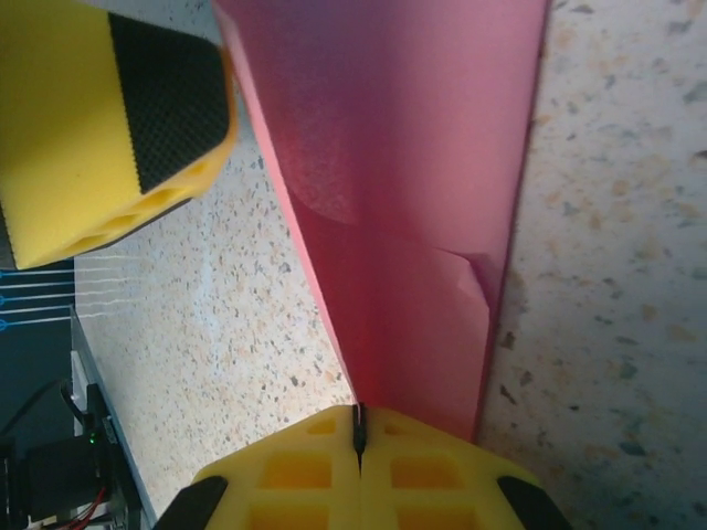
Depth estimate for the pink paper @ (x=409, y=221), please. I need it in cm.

8.9 cm

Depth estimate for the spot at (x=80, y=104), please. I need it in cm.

7.4 cm

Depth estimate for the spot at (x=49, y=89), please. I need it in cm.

7.4 cm

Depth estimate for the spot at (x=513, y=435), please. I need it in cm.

8.0 cm

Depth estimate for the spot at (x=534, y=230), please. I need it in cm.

7.4 cm

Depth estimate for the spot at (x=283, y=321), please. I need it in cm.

14.3 cm

